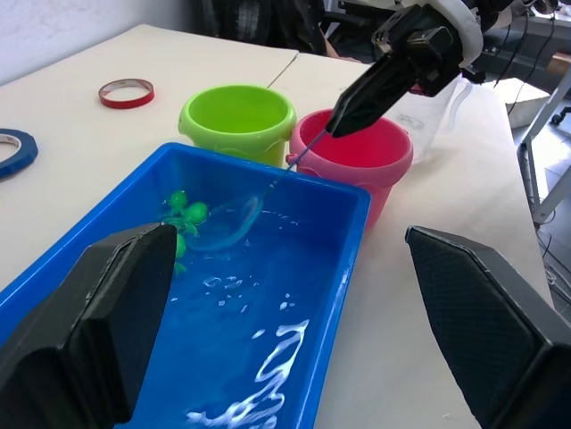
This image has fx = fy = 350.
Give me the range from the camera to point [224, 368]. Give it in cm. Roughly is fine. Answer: It's roughly 24 centimetres from the lens.
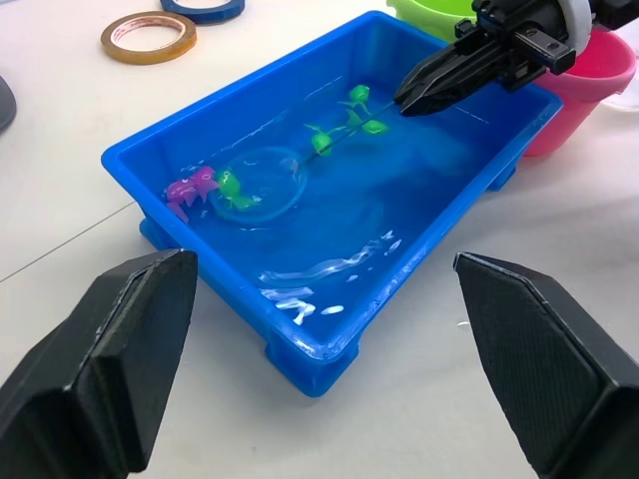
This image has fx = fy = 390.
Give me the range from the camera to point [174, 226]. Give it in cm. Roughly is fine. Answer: It's roughly 22 centimetres from the lens.
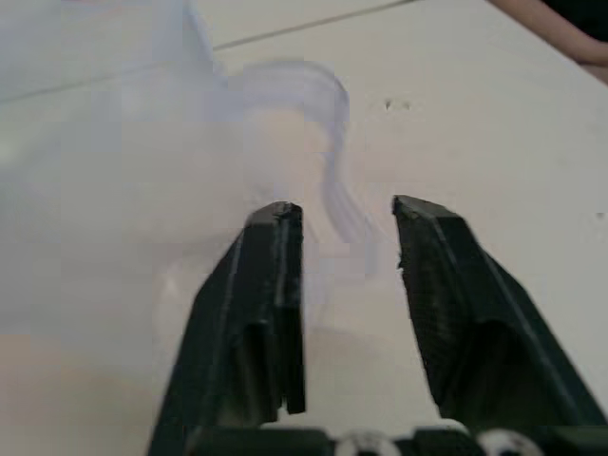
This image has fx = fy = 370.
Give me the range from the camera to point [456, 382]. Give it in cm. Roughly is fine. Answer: It's roughly 7 centimetres from the lens.
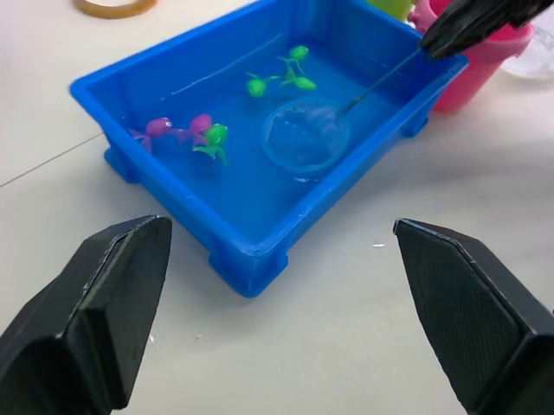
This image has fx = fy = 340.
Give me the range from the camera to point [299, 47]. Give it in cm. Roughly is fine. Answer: It's roughly 38 centimetres from the lens.
